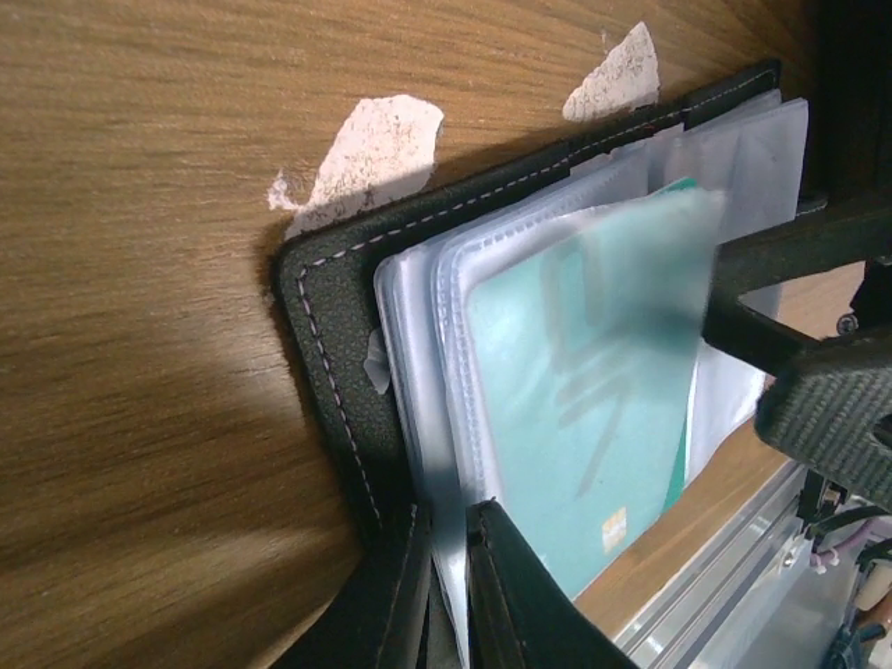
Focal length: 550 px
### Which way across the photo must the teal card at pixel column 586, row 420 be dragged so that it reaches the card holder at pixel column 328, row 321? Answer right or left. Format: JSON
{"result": "left"}

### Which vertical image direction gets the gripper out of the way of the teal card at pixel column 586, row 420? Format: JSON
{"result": "down"}

